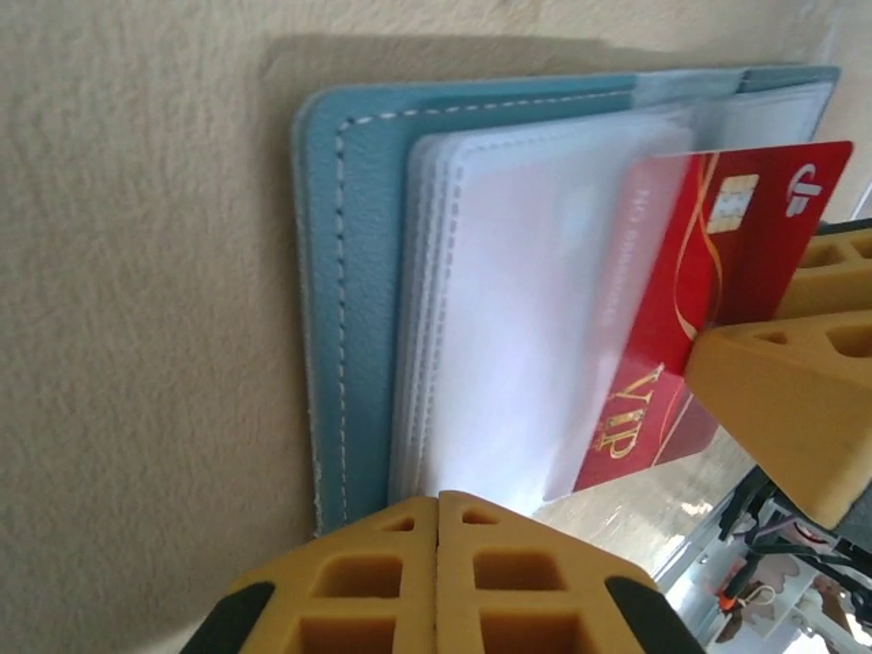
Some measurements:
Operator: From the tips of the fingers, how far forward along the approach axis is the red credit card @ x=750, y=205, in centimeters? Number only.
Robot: 3.2
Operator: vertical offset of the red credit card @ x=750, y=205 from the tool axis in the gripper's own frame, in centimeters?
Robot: up: 4.8
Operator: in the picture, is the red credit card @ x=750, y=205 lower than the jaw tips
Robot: no
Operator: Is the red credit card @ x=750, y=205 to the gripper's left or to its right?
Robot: right
